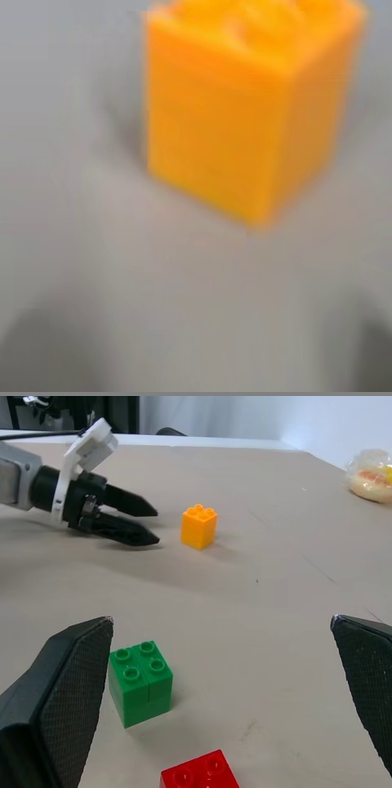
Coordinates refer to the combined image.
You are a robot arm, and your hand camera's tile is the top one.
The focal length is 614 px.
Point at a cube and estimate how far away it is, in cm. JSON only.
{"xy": [253, 73], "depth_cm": 10.1}
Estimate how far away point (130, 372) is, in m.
0.104
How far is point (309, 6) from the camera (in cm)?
10.5
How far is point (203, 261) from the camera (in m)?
0.119
